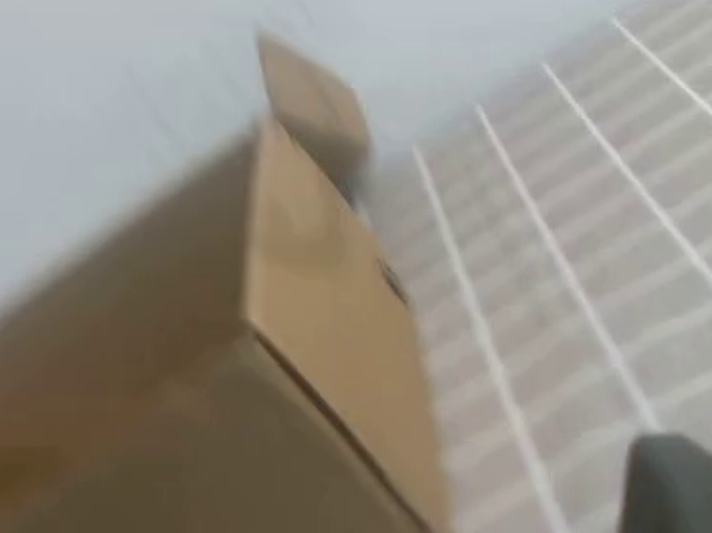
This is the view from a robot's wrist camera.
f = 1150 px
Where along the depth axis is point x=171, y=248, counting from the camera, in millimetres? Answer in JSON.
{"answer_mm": 593}

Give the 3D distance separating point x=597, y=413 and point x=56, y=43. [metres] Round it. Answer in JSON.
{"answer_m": 0.43}

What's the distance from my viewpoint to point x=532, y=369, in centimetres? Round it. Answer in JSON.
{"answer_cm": 50}

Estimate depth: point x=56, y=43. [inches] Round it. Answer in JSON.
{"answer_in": 28}

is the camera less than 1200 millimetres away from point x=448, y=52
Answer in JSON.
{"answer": true}

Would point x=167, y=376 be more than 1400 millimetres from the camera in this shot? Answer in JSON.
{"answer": false}

